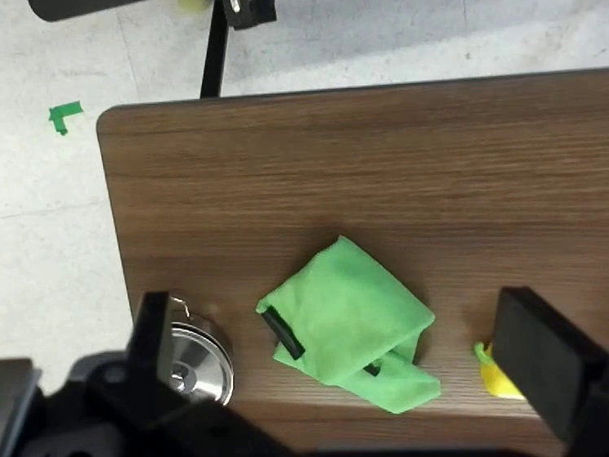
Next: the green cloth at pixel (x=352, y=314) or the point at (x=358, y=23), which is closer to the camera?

the green cloth at pixel (x=352, y=314)

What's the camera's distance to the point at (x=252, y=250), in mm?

Roughly 504 mm from the viewpoint.

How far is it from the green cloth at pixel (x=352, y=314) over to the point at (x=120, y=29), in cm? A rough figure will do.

Estimated: 92 cm.

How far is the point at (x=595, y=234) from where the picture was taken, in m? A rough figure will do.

It's about 0.47 m away.

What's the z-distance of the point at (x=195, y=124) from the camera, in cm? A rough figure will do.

It's roughly 47 cm from the lens.

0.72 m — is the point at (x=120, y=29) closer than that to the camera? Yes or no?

No

